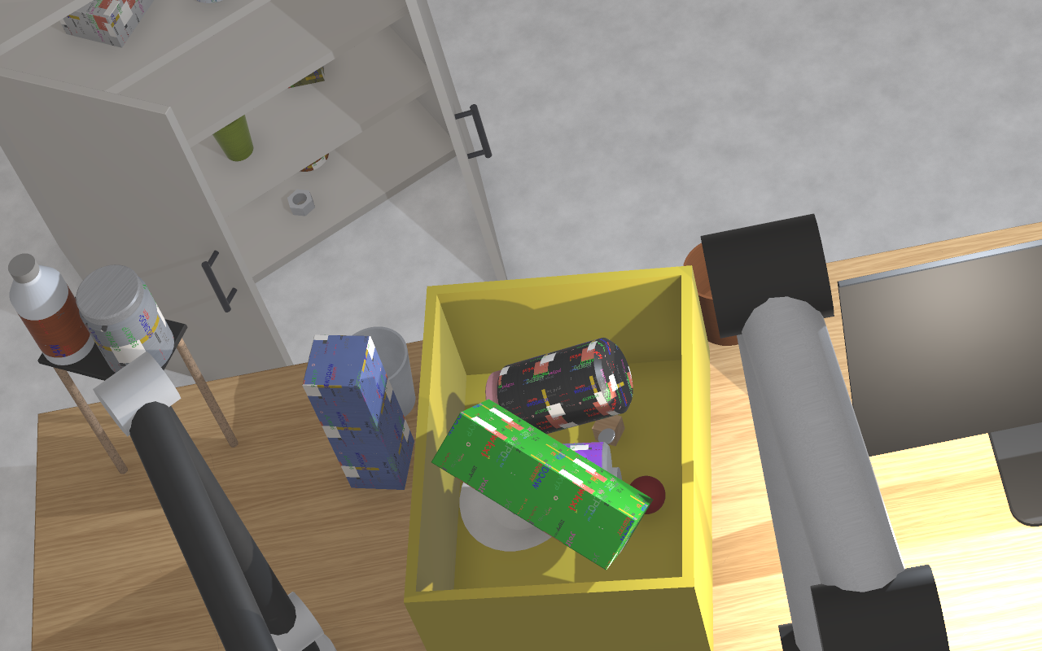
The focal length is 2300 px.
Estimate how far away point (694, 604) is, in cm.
234.0
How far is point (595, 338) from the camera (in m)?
2.639
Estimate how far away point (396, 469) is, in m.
2.605
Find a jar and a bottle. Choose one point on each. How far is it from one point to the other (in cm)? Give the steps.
Jar: pixel (565, 386), depth ≈ 248.4 cm
Bottle: pixel (48, 311), depth ≈ 244.4 cm
Offset across the image ≈ 55.7 cm
Depth offset = 248.4 − 244.4 = 4.0 cm
Total distance = √(offset across the image² + depth offset²) = √(55.7² + 4.0²) = 55.8 cm
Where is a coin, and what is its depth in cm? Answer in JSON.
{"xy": [606, 435], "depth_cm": 249.8}
